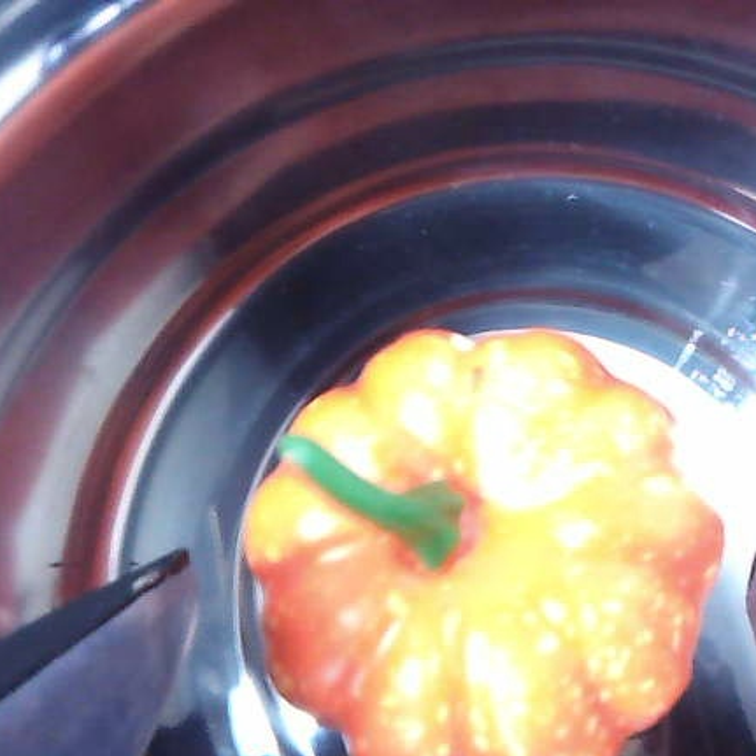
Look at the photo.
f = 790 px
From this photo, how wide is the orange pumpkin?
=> 2.7 in
